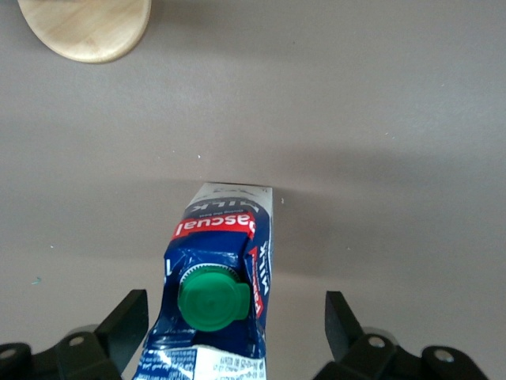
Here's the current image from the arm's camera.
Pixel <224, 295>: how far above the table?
195 mm
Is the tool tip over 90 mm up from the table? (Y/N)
Y
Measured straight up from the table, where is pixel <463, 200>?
0 mm
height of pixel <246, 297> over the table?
190 mm
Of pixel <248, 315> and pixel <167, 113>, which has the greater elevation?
pixel <248, 315>
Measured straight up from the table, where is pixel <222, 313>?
196 mm
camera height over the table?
330 mm
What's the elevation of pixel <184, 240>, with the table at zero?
176 mm
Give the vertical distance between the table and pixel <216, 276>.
193 mm
